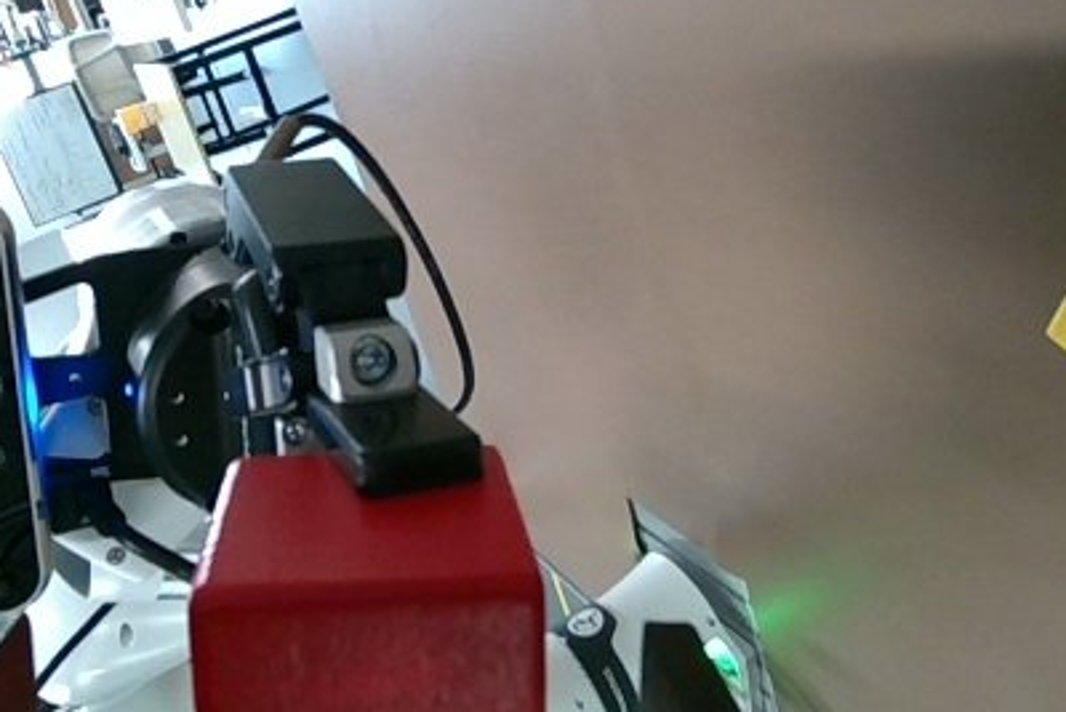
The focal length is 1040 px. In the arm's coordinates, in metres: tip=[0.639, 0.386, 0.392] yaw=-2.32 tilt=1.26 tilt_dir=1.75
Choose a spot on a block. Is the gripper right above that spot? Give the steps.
Block: pixel (374, 689)
Where the gripper would land: right of the image
Offset right in the image ~ 0.015 m (measured parallel to the ground, though from here the point appears left of the landing spot)
Offset up in the image ~ 0.033 m
Image right, in the arm's axes = (cos(yaw), sin(yaw)) = (cos(-2.32), sin(-2.32)) = (-0.681, -0.732)
Image up, in the arm's axes = (-sin(yaw), cos(yaw)) = (0.732, -0.681)
Move = offset right * image right + offset up * image up = 0.015 * (-0.681, -0.732) + 0.033 * (0.732, -0.681) = (0.014, -0.033) m
Goal = tip + move = (0.639, 0.386) + (0.014, -0.033) = (0.653, 0.353) m
Distance to move = sqrt(0.014**2 + (-0.033)**2) = 0.036 m
Lined up (within 0.02 m)? 0.036 >= 0.02, so no
